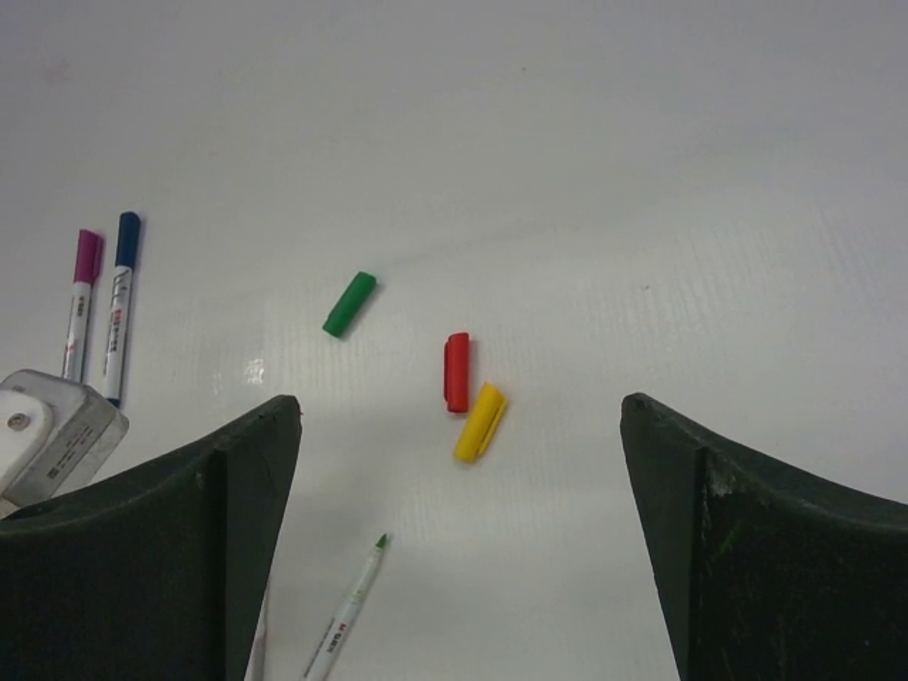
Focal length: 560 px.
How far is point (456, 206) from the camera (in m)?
0.33
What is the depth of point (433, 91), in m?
0.36
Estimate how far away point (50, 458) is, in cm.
17.4
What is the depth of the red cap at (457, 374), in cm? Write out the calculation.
True span ≈ 4.3 cm
Edge pixels: (457, 332), (457, 413)
Span in the image = 413 - 332 = 81 px
Depth = focal length * true span / span in the image = 560 * 4.3 / 81 = 29.7 cm
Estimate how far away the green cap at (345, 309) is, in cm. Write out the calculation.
True span ≈ 4.2 cm
Edge pixels: (329, 334), (370, 274)
Span in the image = sqrt((370 - 329)^2 + (334 - 274)^2) = 73 px
Depth = focal length * true span / span in the image = 560 * 4.2 / 73 = 32.2 cm
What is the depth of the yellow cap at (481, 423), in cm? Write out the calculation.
True span ≈ 4.2 cm
Edge pixels: (464, 462), (498, 387)
Span in the image = sqrt((498 - 464)^2 + (462 - 387)^2) = 82 px
Depth = focal length * true span / span in the image = 560 * 4.2 / 82 = 28.7 cm
